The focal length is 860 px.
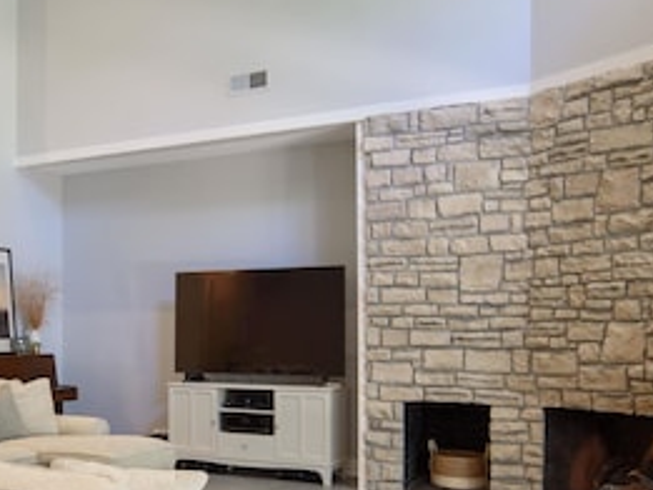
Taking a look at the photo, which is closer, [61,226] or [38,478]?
[38,478]

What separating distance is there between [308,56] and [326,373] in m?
2.59

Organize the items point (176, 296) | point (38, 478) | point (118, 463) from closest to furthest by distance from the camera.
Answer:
point (38, 478) → point (118, 463) → point (176, 296)

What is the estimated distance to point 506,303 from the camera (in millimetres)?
6522

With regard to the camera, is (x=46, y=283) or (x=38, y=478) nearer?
(x=38, y=478)

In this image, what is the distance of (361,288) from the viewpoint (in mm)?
6938

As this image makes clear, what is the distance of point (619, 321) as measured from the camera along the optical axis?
19.7ft

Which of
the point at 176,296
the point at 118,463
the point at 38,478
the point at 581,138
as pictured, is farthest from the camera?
the point at 176,296

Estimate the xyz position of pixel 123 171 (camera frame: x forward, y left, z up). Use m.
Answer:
(8.56, 2.04, 0.75)

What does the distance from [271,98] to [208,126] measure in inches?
24.1

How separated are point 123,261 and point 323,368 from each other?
98.8 inches

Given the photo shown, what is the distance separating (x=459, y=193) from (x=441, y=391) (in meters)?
1.46

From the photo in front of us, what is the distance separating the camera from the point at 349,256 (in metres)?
7.61

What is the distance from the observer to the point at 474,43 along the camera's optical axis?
265 inches

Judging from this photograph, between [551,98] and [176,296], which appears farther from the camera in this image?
[176,296]

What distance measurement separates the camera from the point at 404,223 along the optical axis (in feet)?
22.4

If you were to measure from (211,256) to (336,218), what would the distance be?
49.6 inches

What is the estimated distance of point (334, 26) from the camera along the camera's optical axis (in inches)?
282

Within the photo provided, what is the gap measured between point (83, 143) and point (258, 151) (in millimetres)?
1654

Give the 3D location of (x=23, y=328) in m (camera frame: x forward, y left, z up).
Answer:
(8.10, 2.97, -0.81)

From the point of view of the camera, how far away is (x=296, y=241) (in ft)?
25.6

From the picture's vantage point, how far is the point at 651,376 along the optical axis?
19.3 feet

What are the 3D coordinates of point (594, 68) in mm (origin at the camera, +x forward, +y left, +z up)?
(6296, -1694, 1130)
